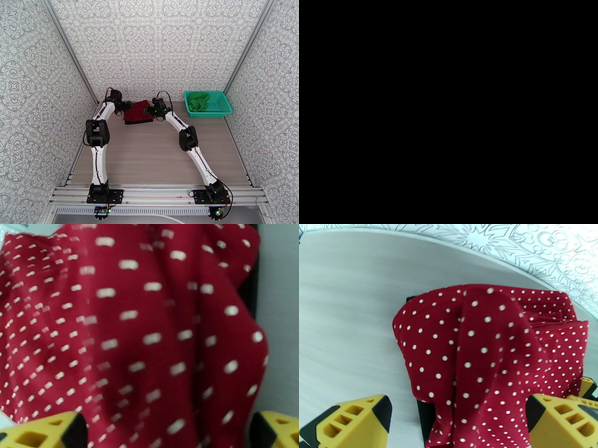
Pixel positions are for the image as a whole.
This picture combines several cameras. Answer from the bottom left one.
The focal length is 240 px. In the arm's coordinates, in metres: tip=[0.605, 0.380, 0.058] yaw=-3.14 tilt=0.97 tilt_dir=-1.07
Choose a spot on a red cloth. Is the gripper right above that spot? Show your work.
Red cloth: pixel (128, 303)
Spot straight below the gripper: (214, 418)
Error right in the image ≈ 0.008 m (measured parallel to the ground, though from here the point appears left of the landing spot)
Error up in the image ≈ 0.041 m
Image right, in the arm's axes = (cos(yaw), sin(yaw)) = (cos(-3.14), sin(-3.14)) = (-1.000, -0.002)
Image up, in the arm's axes = (-sin(yaw), cos(yaw)) = (0.002, -1.000)
Move = error right × image right + error up × image up = 0.008 × (-1.000, -0.002) + 0.041 × (0.002, -1.000) = (-0.008, -0.041) m
Goal = tip + move = (0.605, 0.380) + (-0.008, -0.041) = (0.597, 0.339) m
Distance to move = √((-0.008)² + (-0.041)²) = 0.042 m
Lined up (within 0.02 m)? 0.042 ≥ 0.02, so no
